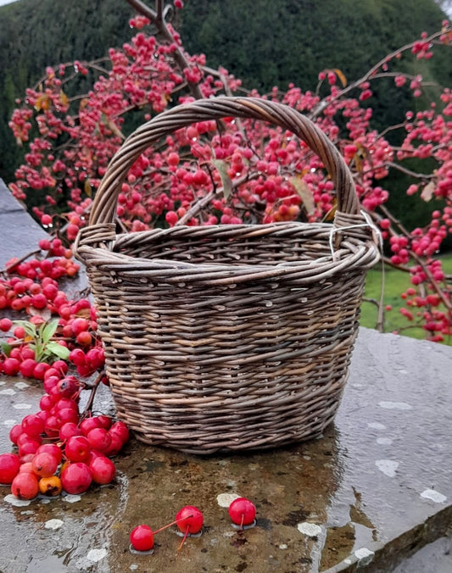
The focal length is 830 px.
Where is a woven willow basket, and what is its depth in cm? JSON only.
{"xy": [229, 305], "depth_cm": 69.5}
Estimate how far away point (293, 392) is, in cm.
74.6
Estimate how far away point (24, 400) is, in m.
0.90
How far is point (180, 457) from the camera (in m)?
0.77
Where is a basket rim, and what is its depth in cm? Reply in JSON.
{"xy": [234, 269], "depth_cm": 68.6}
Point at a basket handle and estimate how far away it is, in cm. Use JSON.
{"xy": [216, 114], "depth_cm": 79.7}
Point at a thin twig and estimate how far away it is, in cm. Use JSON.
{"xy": [92, 393], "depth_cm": 78.3}
